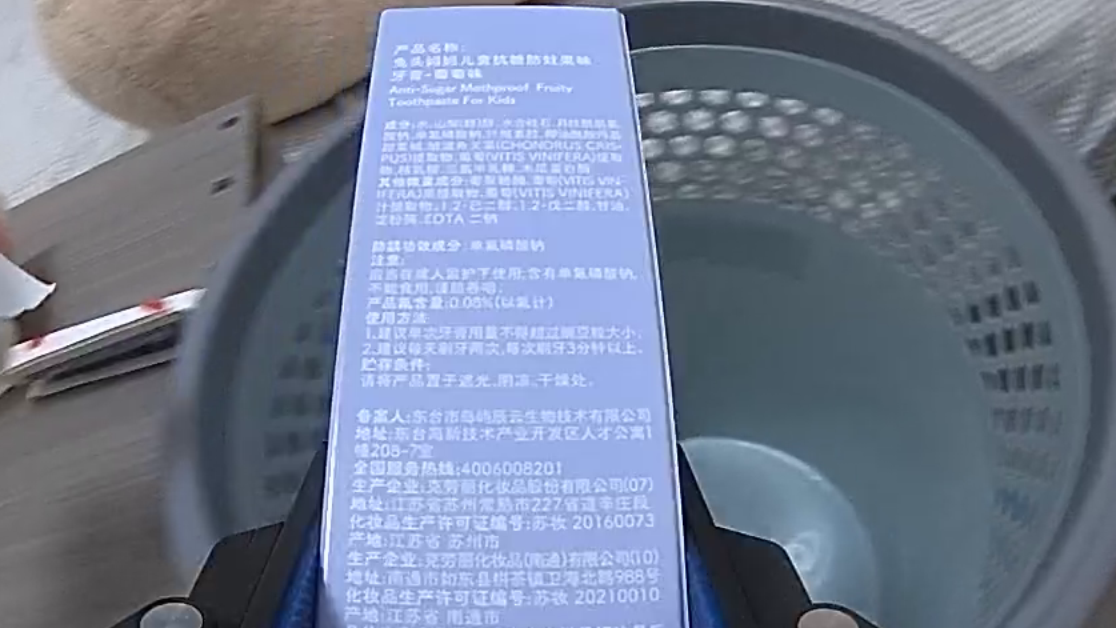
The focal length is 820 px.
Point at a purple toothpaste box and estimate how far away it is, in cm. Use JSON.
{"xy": [507, 480], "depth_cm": 9.6}
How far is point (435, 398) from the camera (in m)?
0.102
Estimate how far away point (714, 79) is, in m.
0.285
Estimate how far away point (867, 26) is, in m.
0.233
